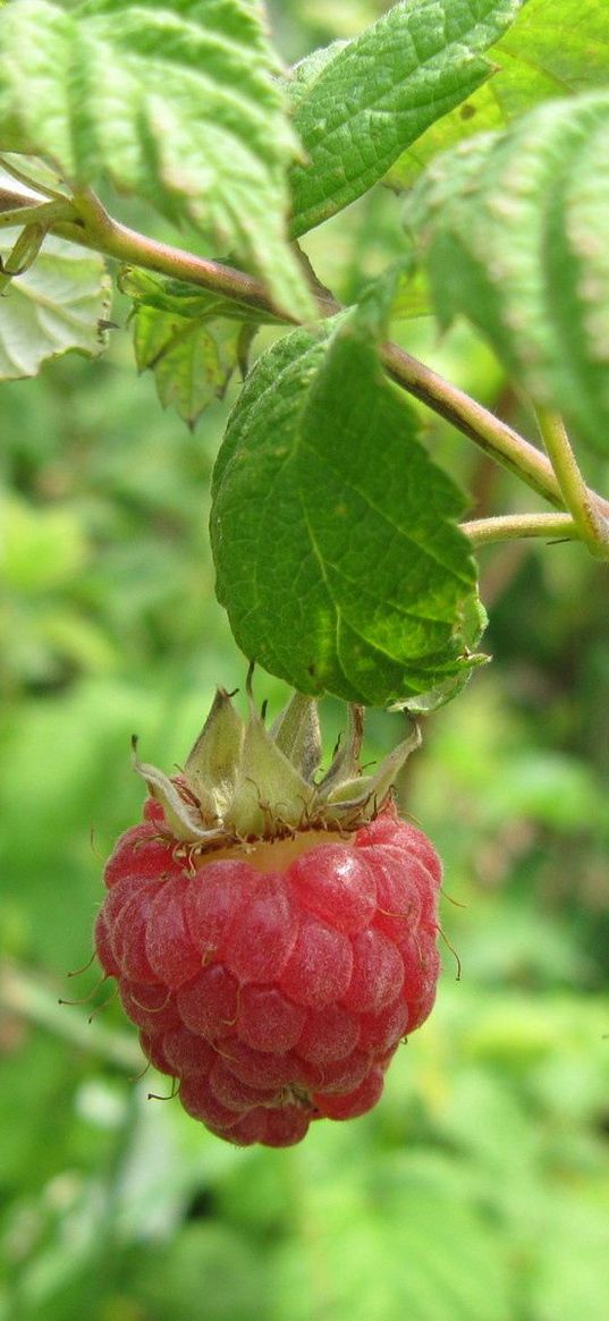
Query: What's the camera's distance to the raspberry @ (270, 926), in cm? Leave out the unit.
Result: 12.6
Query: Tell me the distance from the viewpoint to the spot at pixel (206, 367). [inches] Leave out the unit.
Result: 5.9
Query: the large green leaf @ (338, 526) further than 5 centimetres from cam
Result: yes
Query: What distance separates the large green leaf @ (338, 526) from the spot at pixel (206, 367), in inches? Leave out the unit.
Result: 1.5
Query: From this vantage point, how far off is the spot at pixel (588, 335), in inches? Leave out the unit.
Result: 3.6
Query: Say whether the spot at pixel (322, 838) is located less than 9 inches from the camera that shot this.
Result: yes
